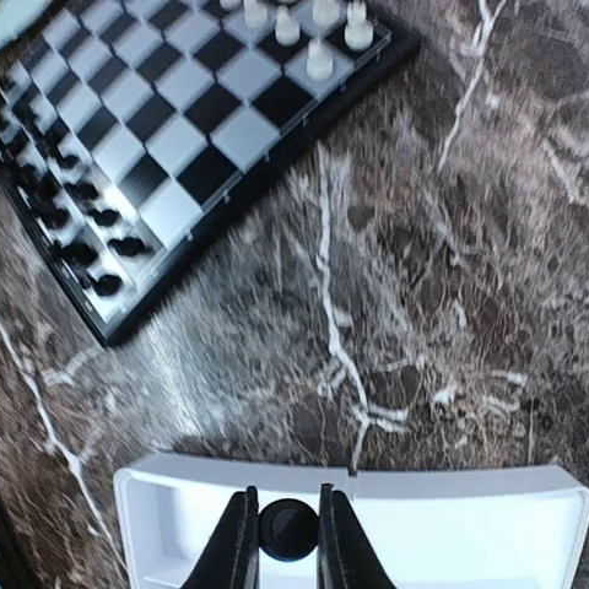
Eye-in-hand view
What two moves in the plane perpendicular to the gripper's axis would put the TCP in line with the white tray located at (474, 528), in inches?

right 4.5, then down 5.2

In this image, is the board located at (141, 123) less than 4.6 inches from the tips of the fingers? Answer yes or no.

no

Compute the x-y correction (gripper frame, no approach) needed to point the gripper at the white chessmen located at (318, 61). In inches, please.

right 0.7, then up 4.6

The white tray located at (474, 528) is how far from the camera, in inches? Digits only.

8.4

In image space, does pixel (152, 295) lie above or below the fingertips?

above

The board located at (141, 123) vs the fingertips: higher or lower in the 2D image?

higher

